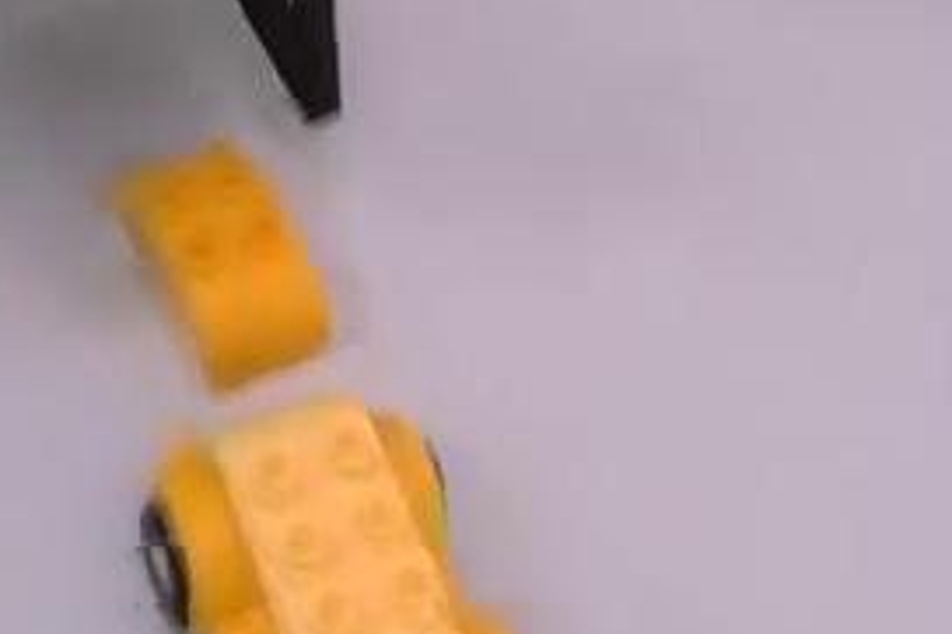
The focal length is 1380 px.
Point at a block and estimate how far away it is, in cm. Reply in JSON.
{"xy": [229, 264], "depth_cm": 32.2}
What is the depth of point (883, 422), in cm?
35.9
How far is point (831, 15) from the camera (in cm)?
45.9
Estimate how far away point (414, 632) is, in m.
0.26
